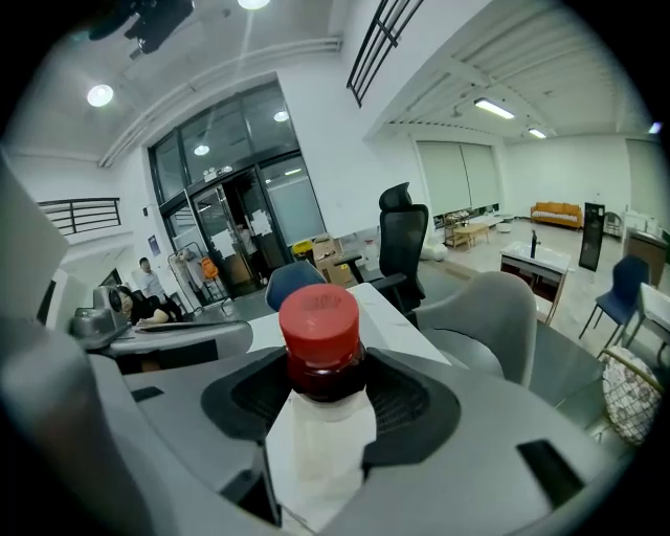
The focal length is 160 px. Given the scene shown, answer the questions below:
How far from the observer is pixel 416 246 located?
833 mm

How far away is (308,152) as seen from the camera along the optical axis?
2366 mm

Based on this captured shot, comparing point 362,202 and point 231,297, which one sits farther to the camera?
point 231,297

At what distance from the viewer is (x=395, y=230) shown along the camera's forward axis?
3.348 ft

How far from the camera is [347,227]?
283.7cm

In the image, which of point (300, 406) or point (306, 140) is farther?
point (306, 140)

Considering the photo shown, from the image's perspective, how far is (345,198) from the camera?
8.794ft

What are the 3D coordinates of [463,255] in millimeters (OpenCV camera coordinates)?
(2356, -285, 2359)

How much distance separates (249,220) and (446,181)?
437.9 centimetres

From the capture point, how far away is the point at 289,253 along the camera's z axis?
311.9cm

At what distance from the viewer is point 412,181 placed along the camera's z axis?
2704 millimetres

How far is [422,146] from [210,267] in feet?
16.332

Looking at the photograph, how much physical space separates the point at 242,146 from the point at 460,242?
4812 millimetres

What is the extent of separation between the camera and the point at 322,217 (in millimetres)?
2815

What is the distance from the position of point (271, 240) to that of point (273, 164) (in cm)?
148.6

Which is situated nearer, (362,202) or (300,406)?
(300,406)

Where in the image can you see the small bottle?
[320,340]

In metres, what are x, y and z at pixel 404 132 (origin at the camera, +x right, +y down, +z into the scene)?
(1.439, -2.769, 2.371)
